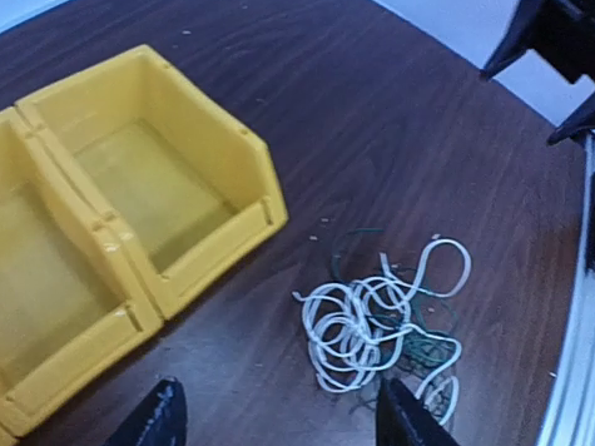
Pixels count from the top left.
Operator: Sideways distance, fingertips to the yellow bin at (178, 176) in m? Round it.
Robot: 0.09 to the left
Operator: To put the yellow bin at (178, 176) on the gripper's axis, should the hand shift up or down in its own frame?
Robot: down
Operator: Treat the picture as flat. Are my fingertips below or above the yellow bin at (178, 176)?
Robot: below
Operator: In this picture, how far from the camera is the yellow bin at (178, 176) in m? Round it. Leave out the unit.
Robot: 0.35
